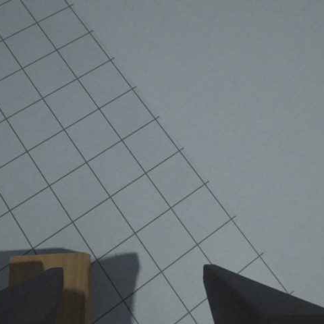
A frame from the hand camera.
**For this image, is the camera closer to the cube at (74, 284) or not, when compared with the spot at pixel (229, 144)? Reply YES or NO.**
YES

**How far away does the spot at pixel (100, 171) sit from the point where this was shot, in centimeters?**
21.5 cm

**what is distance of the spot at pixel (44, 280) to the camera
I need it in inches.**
4.4 in

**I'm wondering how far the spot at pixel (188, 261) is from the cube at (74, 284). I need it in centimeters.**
7.2 cm

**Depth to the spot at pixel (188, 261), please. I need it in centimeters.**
20.5 cm

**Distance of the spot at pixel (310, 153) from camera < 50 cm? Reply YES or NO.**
YES

